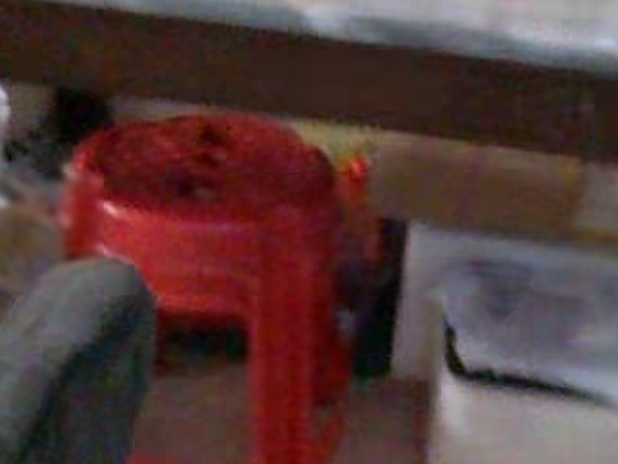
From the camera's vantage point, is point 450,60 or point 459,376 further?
point 459,376

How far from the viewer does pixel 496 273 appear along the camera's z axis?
109.0cm

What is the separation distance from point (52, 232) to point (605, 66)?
758mm

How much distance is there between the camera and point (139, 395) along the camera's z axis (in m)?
0.10

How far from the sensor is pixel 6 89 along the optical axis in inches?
45.60

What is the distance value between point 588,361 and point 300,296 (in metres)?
0.38

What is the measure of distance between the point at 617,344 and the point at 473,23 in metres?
0.60

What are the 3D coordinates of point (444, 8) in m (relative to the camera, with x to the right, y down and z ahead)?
(0.096, -0.158, 0.558)

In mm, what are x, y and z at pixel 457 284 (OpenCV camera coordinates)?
(202, 73, 1059)

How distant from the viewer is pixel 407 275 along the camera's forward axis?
3.842ft

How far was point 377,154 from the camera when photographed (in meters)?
1.12

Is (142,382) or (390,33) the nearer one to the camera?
(142,382)

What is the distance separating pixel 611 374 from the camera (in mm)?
934

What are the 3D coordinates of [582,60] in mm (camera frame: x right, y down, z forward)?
(185, -116, 526)

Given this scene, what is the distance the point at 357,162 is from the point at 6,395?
110.6 cm

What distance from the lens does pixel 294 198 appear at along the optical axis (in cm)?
84.6

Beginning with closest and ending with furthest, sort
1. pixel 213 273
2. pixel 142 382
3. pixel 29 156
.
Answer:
pixel 142 382
pixel 213 273
pixel 29 156

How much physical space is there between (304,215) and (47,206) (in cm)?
38.9

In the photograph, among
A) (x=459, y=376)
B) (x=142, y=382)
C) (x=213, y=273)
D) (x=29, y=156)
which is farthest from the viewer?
(x=29, y=156)

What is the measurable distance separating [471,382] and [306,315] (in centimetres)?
24.8

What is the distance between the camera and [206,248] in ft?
2.62

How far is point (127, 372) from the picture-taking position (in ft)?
0.29

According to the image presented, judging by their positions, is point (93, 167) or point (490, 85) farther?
point (93, 167)
